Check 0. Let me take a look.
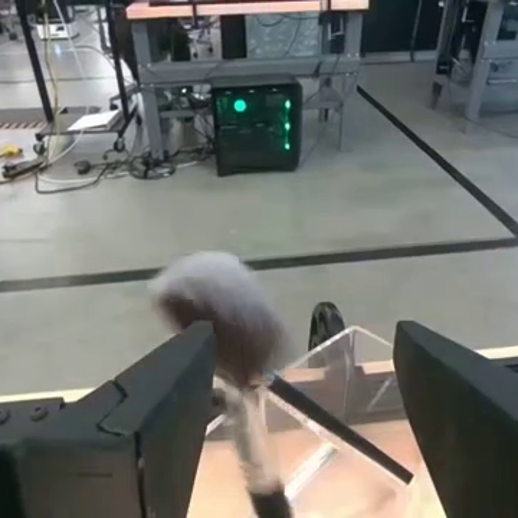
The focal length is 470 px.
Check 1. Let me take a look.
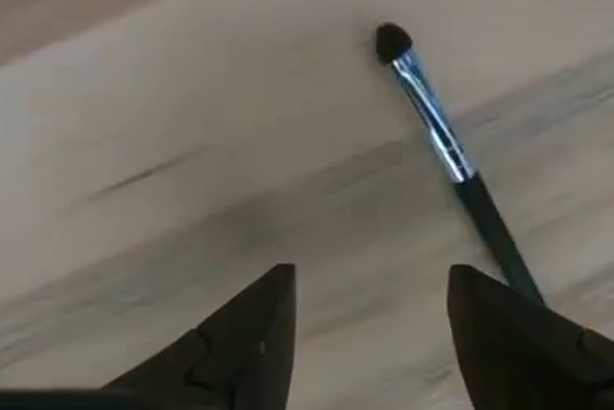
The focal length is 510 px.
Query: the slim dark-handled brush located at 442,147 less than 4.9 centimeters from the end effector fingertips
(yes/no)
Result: Yes.
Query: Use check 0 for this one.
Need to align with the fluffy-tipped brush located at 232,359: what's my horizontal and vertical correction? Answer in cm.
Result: 2.1 centimeters to the left, 2.7 centimeters down.
